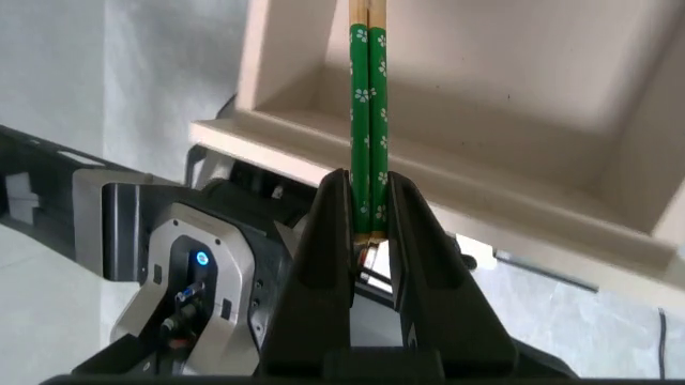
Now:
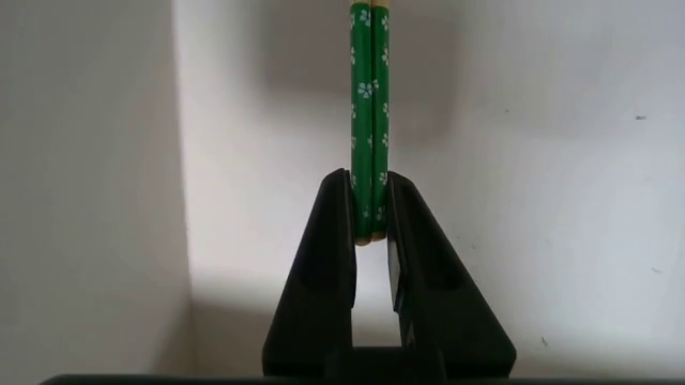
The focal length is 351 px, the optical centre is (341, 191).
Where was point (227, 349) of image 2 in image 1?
[332, 93]
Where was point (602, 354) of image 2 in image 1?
[537, 106]
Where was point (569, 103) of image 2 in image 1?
out of view
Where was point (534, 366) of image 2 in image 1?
[500, 114]
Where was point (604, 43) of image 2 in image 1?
out of view
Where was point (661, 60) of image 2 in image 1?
out of view
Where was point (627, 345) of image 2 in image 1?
[552, 99]
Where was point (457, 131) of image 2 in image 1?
out of view
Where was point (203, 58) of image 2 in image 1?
out of view
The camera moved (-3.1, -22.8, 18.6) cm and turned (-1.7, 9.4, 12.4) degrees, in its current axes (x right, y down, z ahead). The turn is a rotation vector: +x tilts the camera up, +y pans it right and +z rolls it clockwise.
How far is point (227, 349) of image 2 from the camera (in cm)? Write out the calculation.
Same point in image 1: (332, 93)
Lens distortion: small
With the camera's turn undone = (332, 93) rotated by (1.7, -9.4, -12.4) degrees = (251, 90)
Parallax in y = 90 − 349 = -259 px
Pixels from centre = 90 − 191 = -101 px
Depth = (focal length × move down − pixels from centre × move ahead) ÷ parallax = (351 × (-22.8) − (-101) × 18.6) ÷ (-259) = (-8002.8 − (-1878.6)) ÷ (-259) = -6124.2 ÷ (-259) = 23.6 cm
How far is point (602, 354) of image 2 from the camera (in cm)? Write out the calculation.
Same point in image 1: (537, 106)
Lens distortion: small
With the camera's turn undone = (537, 106) rotated by (1.7, -9.4, -12.4) degrees = (447, 69)
Parallax in y = 69 − 354 = -285 px
Pixels from centre = 69 − 191 = -122 px
Depth = (focal length × move down − pixels from centre × move ahead) ÷ parallax = (351 × (-22.8) − (-122) × 18.6) ÷ (-285) = (-8002.8 − (-2269.2)) ÷ (-285) = -5733.6 ÷ (-285) = 20.1 cm
